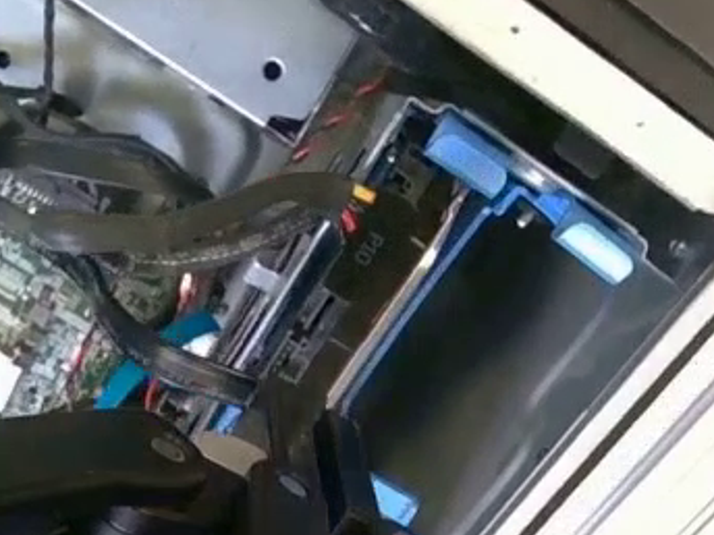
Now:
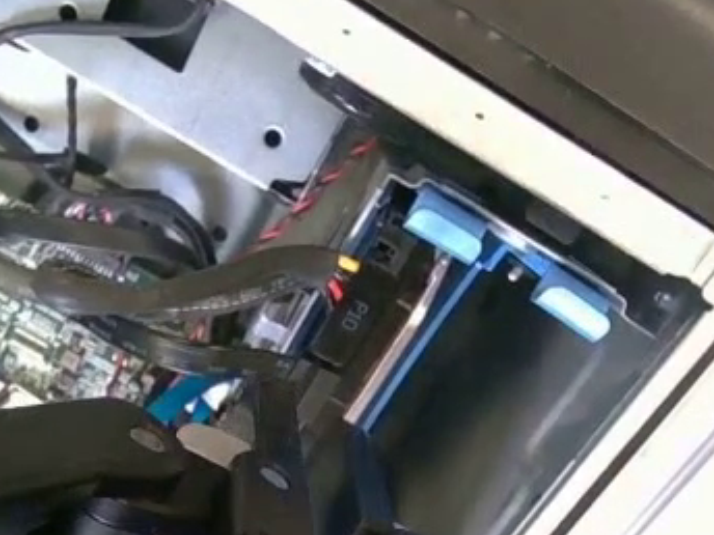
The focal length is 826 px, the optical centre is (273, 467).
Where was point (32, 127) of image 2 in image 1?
[3, 63]
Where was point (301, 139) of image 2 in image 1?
[303, 74]
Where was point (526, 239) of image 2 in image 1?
[548, 174]
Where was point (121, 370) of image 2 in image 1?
[94, 326]
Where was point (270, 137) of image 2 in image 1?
[270, 70]
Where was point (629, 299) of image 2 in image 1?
[652, 241]
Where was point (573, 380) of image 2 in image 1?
[582, 331]
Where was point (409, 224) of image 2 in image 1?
[430, 153]
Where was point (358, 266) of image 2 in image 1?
[374, 196]
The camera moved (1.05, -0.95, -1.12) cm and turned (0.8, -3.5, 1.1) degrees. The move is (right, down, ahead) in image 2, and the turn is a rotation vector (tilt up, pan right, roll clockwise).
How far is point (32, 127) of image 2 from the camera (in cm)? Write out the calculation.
Same point in image 1: (3, 63)
Lens distortion: small
Without the rotation = (3, 63) rotated by (-0.8, 3.5, -1.1) degrees = (52, 89)
Disparity in y = 89 - 127 = -38 px
Pixels from centre = 89 - 467 = -378 px
Depth = (focal length * move down - pixels from centre * move ahead) / disparity = (826 * (-0.95) - (-378) * (-1.12)) / (-38) = (-784.7 - 423.36) / (-38) = -1208.06 / (-38) = 31.8 cm
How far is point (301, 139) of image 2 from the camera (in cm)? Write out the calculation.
Same point in image 1: (303, 74)
Lens distortion: small
Without the rotation = (303, 74) rotated by (-0.8, 3.5, -1.1) degrees = (346, 86)
Disparity in y = 86 - 139 = -53 px
Pixels from centre = 86 - 467 = -381 px
Depth = (focal length * move down - pixels from centre * move ahead) / disparity = (826 * (-0.95) - (-381) * (-1.12)) / (-53) = (-784.7 - 426.72) / (-53) = -1211.42 / (-53) = 22.9 cm
